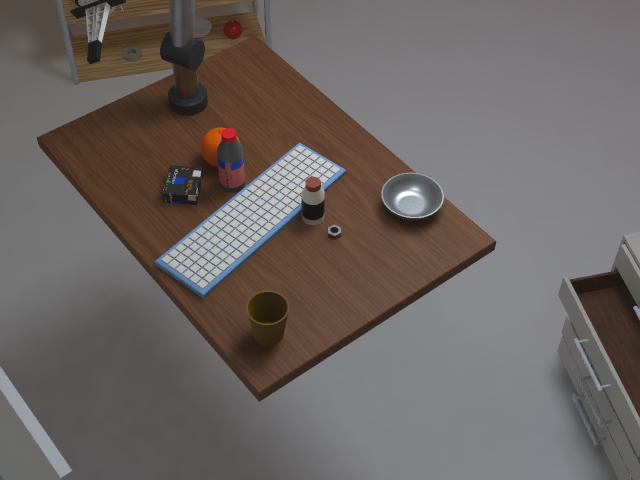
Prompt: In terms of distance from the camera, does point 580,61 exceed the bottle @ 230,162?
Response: Yes

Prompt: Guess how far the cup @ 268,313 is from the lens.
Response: It's roughly 191 cm from the lens.

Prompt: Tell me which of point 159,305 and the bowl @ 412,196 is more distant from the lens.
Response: Point 159,305, I'd say.

